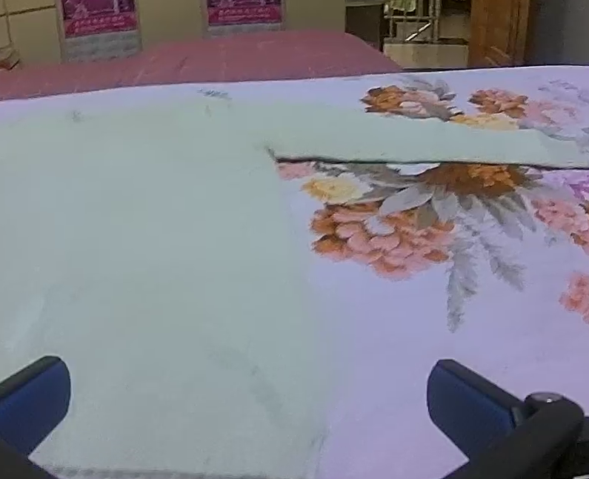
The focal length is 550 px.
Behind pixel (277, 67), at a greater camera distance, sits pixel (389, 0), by 72.4 inches.
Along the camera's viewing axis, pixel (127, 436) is 11.0 inches out.
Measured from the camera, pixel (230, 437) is 11.1 inches away.
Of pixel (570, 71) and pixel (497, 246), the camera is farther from pixel (570, 71).
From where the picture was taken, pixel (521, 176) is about 21.8 inches away.
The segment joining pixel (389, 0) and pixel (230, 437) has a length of 154.3 inches.
